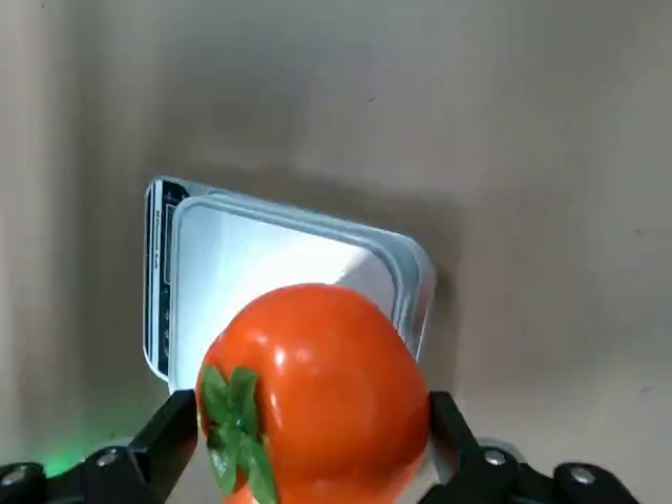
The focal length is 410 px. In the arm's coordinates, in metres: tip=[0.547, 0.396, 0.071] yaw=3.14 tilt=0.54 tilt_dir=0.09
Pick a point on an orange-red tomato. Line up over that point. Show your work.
Orange-red tomato: pixel (343, 396)
Where the gripper would land: (315, 396)
Error right in the image ≈ 0.026 m
Error up in the image ≈ 0.018 m
Image right, in the arm's axes = (cos(yaw), sin(yaw)) = (cos(3.14), sin(3.14)) = (-1.000, 0.002)
Image up, in the arm's axes = (-sin(yaw), cos(yaw)) = (-0.002, -1.000)
Move = error right × image right + error up × image up = 0.026 × (-1.000, 0.002) + 0.018 × (-0.002, -1.000) = (-0.026, -0.018) m
Goal = tip + move = (0.547, 0.396) + (-0.026, -0.018) = (0.521, 0.378) m
Distance to move = √((-0.026)² + (-0.018)²) = 0.032 m
Already lined up (within 0.02 m)? 0.032 ≥ 0.02, so no
